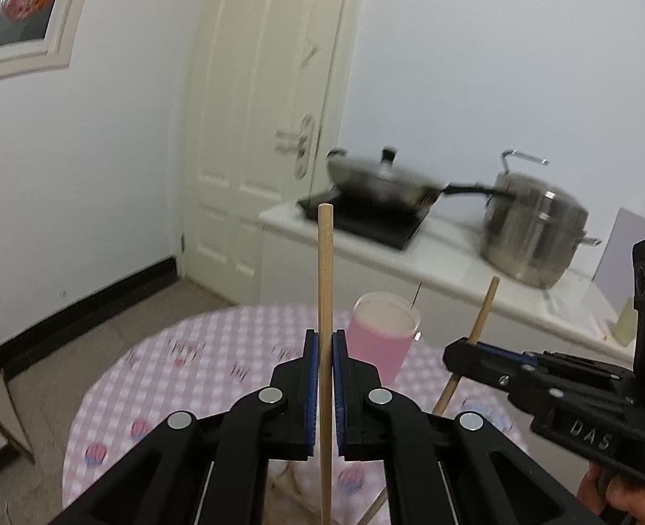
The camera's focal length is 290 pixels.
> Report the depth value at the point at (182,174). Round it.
143 centimetres
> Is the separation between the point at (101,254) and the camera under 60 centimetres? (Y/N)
N
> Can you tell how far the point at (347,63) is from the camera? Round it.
87 centimetres
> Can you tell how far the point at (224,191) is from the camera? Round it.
133 centimetres
